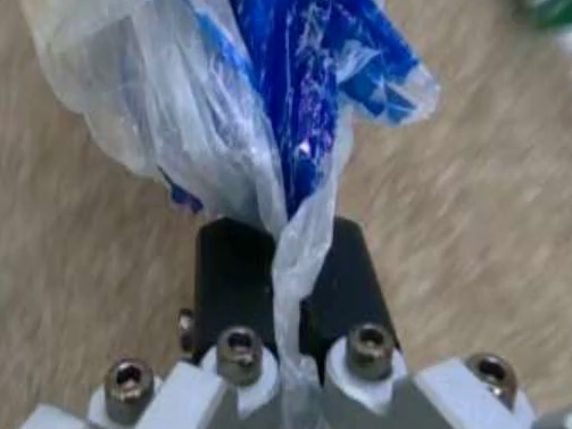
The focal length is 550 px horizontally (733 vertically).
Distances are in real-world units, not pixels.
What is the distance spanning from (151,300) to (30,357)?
3.4 centimetres

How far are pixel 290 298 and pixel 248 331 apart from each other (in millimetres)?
13

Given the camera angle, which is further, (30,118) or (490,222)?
(490,222)

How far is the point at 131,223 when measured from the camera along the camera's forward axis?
15.0 centimetres

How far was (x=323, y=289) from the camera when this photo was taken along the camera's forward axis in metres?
0.113

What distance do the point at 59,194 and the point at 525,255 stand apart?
16.0 centimetres

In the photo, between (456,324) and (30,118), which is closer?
(30,118)

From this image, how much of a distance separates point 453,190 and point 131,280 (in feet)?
0.365

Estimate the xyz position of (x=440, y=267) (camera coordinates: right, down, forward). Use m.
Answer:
(0.051, 0.014, 0.191)

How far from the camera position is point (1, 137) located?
0.137 m

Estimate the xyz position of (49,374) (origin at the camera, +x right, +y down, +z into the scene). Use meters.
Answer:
(-0.064, 0.032, 0.139)

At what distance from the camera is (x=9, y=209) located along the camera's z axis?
13.7 cm

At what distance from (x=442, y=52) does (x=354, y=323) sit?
11.3cm

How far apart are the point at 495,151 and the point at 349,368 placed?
126 mm

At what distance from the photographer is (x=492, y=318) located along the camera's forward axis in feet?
0.652

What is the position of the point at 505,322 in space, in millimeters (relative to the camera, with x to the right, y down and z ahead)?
(75, 28, 201)

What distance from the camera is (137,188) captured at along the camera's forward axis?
0.151 meters

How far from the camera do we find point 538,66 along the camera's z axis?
0.211 metres

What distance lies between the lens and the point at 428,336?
0.188 metres

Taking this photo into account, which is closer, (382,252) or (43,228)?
(43,228)

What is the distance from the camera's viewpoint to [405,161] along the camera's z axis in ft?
0.614
